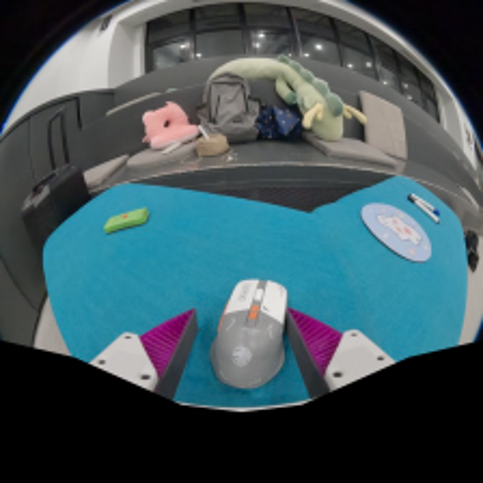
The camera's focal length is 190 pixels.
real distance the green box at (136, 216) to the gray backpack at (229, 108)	802 millimeters
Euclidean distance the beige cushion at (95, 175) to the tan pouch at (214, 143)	666 millimeters
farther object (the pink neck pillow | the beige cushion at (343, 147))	the pink neck pillow
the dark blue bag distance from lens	869 millimeters
